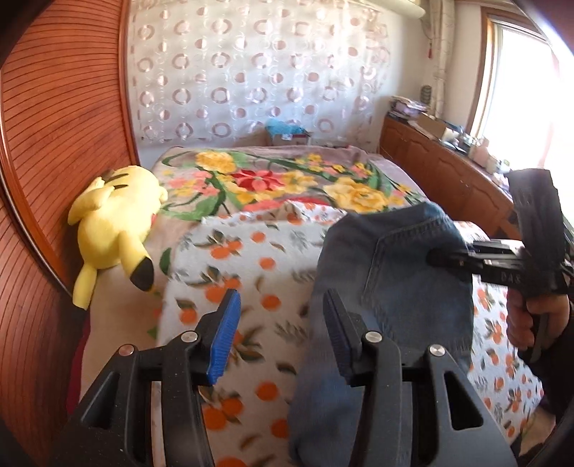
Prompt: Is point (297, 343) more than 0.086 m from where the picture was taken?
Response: Yep.

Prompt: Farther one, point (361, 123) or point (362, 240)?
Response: Point (361, 123).

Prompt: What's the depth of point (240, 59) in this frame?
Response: About 1.3 m.

